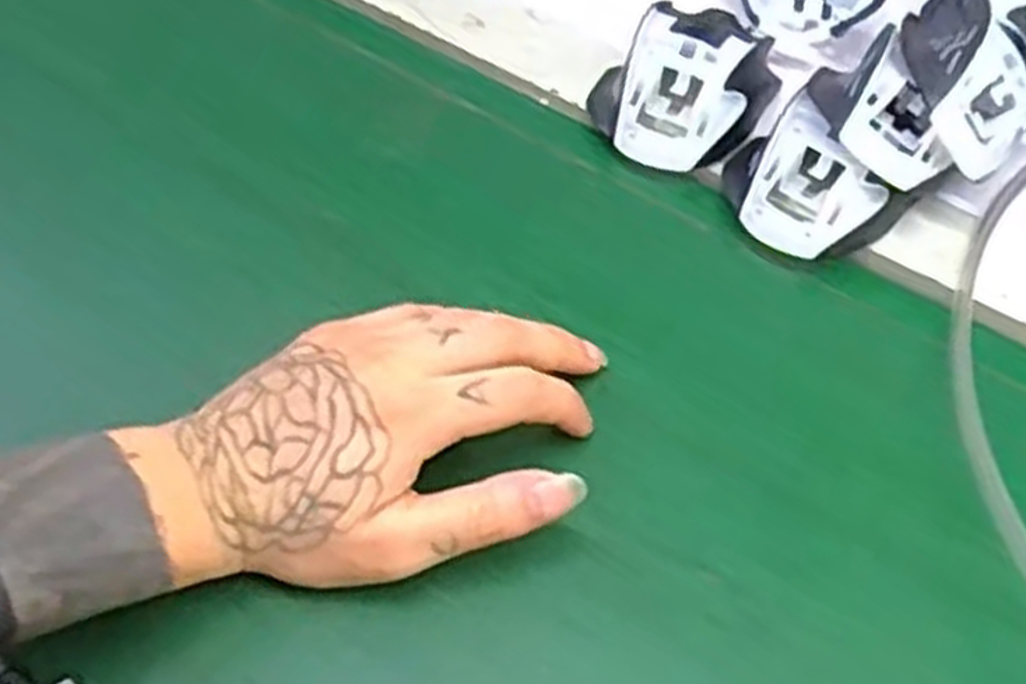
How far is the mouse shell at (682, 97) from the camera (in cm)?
51.6
